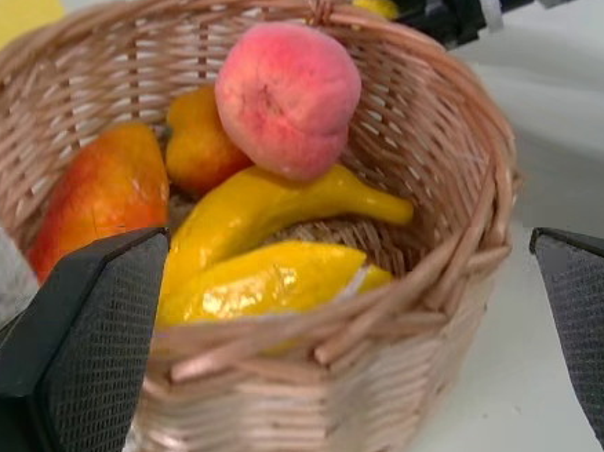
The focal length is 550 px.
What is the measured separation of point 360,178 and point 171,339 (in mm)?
176

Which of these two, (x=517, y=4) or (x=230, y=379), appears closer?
(x=230, y=379)

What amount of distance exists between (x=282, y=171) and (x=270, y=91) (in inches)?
1.47

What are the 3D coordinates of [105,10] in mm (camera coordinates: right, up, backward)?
(-84, 92, -227)

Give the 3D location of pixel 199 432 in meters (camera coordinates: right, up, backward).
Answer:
(-0.025, -0.050, -0.134)

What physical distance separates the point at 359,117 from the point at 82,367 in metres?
0.22

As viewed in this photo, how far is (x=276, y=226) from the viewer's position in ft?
0.81

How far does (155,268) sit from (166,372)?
33 millimetres

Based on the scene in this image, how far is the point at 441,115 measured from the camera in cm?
22.4

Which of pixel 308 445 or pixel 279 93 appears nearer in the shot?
pixel 308 445

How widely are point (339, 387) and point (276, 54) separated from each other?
0.14m

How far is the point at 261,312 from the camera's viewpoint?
0.17 m

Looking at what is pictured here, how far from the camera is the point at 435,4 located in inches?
12.84

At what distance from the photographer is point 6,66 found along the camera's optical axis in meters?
0.20

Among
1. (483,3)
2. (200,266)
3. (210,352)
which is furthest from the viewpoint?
(483,3)

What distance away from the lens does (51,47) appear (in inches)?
8.53

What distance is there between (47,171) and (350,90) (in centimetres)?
13.5

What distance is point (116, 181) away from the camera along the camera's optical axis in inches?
8.91

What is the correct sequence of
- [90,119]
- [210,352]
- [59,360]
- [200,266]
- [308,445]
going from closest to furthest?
[59,360]
[210,352]
[308,445]
[200,266]
[90,119]

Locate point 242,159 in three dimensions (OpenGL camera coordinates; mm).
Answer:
(-28, 32, -258)

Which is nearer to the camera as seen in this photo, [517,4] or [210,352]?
[210,352]

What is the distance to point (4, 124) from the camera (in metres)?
0.21

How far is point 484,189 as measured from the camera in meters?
0.16
